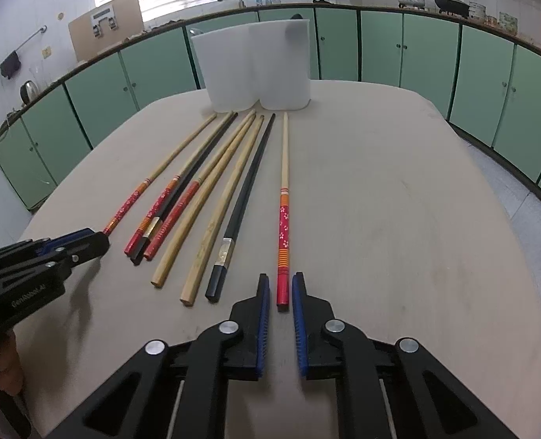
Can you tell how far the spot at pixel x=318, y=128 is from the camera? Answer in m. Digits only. 0.242
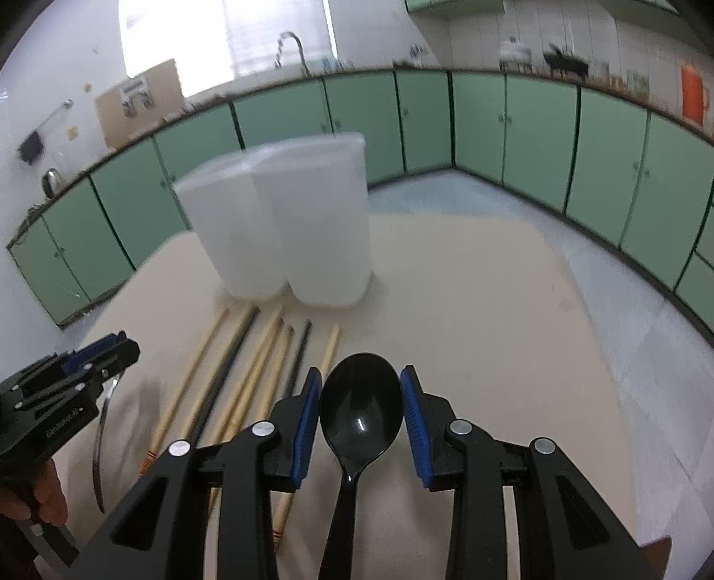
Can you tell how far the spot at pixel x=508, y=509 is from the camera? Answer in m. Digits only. 0.093
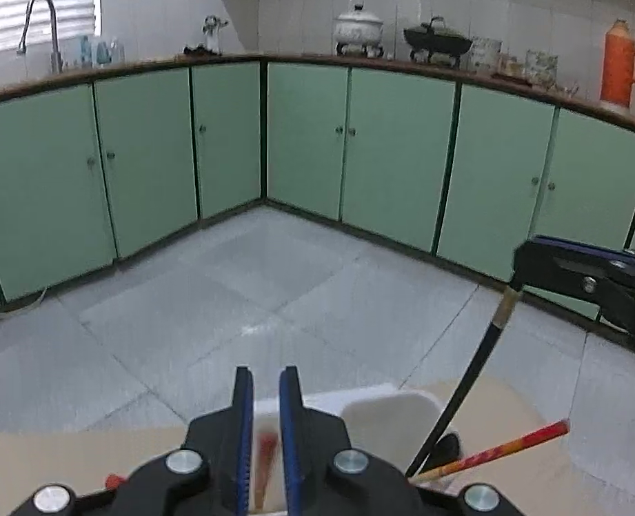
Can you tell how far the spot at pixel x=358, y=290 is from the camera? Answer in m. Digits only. 1.503
